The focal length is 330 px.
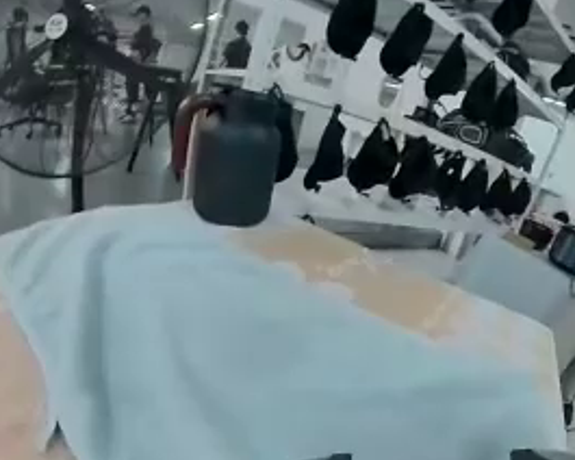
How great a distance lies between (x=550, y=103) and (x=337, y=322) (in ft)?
7.296

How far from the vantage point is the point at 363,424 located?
0.223 metres

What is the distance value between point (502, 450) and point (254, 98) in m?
0.574

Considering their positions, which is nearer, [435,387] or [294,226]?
[435,387]

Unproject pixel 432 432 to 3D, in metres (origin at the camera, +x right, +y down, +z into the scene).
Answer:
(0.105, 0.163, 0.212)

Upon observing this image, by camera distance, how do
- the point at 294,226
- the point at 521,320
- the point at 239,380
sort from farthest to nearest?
the point at 294,226 > the point at 521,320 > the point at 239,380

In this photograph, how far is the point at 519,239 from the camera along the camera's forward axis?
1.421 meters

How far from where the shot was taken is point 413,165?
1228mm

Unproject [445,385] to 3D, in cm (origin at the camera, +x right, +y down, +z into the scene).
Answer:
(14.5, 15.1, 26.8)

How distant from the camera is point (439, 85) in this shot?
44.40 inches

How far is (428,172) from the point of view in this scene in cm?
124.8

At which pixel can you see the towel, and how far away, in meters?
[278, 376], 0.268 meters

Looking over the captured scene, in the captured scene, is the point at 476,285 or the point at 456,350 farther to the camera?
the point at 476,285

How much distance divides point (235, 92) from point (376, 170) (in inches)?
29.58

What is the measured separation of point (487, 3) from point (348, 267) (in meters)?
1.659

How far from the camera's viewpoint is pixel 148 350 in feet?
0.912

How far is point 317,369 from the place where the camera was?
28.1 centimetres

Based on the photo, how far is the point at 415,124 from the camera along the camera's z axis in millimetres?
1214
